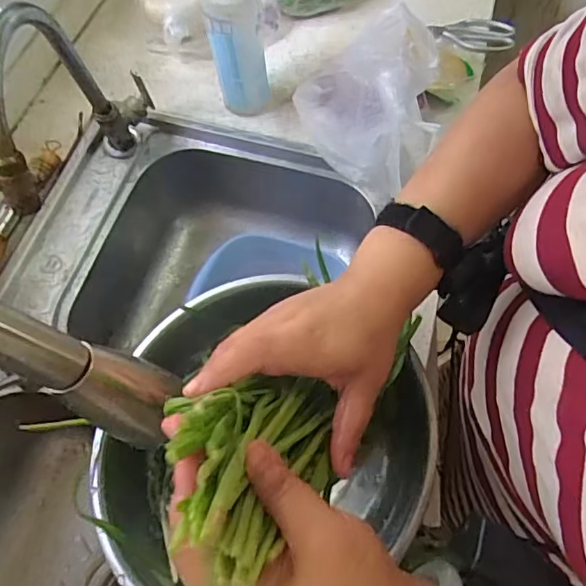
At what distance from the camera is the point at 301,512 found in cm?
27.4

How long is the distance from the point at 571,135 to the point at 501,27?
0.53 meters

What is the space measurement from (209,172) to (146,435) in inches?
18.02

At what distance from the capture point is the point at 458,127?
1.249 ft

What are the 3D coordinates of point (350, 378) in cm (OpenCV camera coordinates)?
(3.8, 5.4, 35.0)

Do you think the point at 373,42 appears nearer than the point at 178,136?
Yes

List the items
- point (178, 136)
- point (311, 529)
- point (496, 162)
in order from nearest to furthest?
1. point (311, 529)
2. point (496, 162)
3. point (178, 136)

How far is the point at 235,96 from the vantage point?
27.90 inches

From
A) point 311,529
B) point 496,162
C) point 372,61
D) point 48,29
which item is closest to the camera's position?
point 311,529

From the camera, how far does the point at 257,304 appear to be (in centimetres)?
54.0

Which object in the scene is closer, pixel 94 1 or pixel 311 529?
pixel 311 529

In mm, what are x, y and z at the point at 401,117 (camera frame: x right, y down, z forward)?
(127, -204, 596)

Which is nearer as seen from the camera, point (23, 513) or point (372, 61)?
point (372, 61)

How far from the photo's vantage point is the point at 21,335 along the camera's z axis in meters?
0.29

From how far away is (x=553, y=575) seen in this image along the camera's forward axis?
0.975ft

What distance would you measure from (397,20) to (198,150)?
0.31 metres

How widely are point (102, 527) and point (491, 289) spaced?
0.36m

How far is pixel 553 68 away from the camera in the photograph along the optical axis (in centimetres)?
33.3

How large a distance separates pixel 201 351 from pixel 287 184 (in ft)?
0.96

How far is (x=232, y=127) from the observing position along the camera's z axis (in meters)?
0.73

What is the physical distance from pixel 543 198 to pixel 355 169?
0.32m

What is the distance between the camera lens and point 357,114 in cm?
65.1

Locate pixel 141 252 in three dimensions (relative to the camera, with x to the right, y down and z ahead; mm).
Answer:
(-204, -59, 776)
